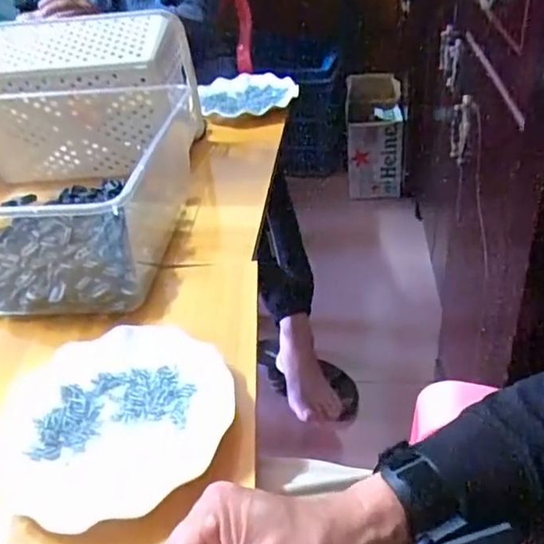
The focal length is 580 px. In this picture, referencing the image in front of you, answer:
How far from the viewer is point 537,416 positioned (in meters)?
0.375

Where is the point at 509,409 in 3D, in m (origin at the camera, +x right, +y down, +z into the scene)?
(0.158, 0.092, 0.382)

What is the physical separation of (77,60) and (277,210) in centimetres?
48.6

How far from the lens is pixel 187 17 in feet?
4.389

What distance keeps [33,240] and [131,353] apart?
212 mm

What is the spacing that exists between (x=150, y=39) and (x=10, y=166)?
27.3 centimetres

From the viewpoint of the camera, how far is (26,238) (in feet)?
2.146

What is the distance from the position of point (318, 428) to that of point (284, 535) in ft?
2.504

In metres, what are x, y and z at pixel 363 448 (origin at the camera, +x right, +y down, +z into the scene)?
(0.164, 0.316, 1.033)

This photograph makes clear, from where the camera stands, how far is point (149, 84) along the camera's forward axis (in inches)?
28.39

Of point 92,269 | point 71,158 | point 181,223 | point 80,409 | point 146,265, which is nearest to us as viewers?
point 80,409

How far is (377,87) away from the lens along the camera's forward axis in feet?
5.187

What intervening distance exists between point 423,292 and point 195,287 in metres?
0.971

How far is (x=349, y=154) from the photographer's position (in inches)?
64.08

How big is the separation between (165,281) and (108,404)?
0.585 feet

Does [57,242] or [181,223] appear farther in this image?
[181,223]

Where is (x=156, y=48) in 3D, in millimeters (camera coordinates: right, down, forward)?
(-146, -282, 728)

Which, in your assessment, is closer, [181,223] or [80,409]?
[80,409]

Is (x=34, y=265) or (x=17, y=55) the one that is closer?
(x=34, y=265)

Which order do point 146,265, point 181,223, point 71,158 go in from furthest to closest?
point 71,158, point 181,223, point 146,265

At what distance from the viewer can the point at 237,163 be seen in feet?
2.807

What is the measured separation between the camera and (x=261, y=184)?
817 millimetres

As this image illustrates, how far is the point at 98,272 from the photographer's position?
22.76 inches
